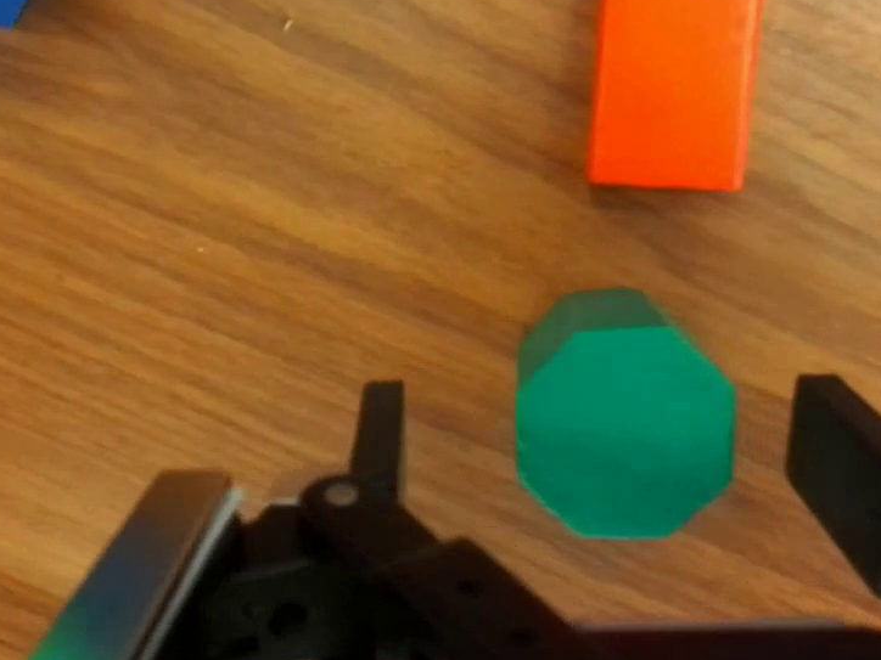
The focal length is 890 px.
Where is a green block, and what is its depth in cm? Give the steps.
Position in the image: (627, 400)
Edges: (517, 413), (735, 413)
Size in pixels = 735 - 517 = 218 px
Actual size ≈ 3.7 cm
Depth = focal length · actual size / size in pixels = 890 · 3.7 / 218 = 15.1 cm
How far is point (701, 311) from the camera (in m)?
0.201
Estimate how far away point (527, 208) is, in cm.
20.0
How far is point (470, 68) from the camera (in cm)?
19.5
